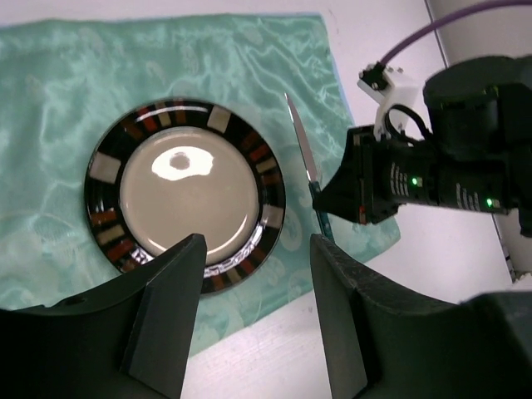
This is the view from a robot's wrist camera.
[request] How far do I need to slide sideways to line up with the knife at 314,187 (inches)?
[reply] About 2.6 inches right.
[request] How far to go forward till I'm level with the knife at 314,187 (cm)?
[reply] Approx. 19.5 centimeters.
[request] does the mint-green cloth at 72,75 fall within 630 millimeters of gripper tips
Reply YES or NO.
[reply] YES
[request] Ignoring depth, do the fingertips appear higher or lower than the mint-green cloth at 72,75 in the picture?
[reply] In the picture, the fingertips appear lower than the mint-green cloth at 72,75.
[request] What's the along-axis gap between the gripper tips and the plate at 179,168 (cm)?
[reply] Still 18.5 centimeters.
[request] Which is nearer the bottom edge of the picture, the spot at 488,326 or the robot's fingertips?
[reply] The spot at 488,326 is nearer the bottom of the picture than the robot's fingertips.
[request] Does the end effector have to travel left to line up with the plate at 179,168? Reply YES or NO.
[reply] YES
